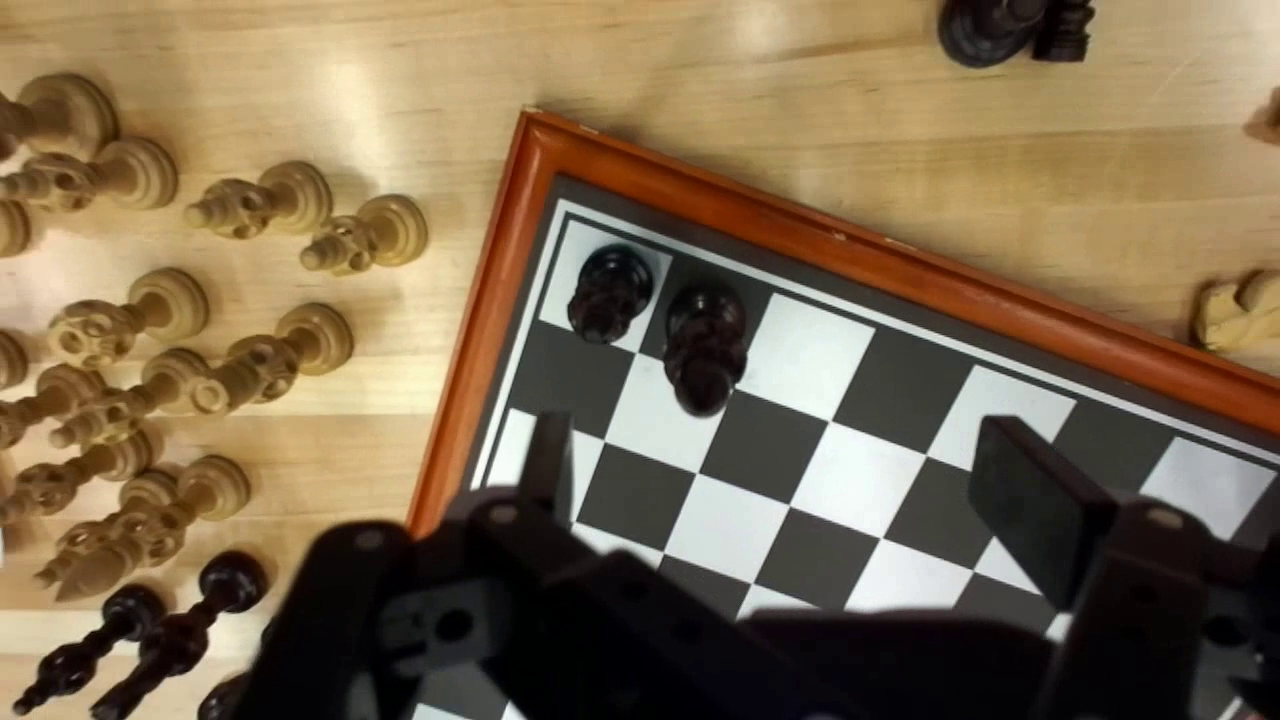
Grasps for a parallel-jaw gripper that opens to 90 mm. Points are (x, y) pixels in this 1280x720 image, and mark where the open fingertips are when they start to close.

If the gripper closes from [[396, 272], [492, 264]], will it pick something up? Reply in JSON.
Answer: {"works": false, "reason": "misses"}

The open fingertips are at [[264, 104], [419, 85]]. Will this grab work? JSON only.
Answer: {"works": false, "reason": "misses"}

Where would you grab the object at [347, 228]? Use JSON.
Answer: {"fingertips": [[286, 254], [431, 230]]}

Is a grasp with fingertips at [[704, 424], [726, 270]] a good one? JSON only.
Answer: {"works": true}

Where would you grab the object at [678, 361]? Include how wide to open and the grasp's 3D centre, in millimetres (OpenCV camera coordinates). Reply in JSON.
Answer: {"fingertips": [[634, 344], [776, 354]], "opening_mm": 45, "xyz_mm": [20, -4, 234]}

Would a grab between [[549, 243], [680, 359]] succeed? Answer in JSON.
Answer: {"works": false, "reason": "blocked"}

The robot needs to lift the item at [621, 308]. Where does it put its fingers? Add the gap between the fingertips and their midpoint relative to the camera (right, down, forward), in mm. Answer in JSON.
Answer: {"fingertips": [[592, 369], [615, 225]], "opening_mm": 49, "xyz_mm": [-12, -20, 238]}

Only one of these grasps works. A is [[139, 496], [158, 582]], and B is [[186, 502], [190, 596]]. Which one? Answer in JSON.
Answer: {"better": "A", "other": "misses"}

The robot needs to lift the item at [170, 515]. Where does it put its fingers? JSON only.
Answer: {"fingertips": [[98, 532], [187, 552]]}

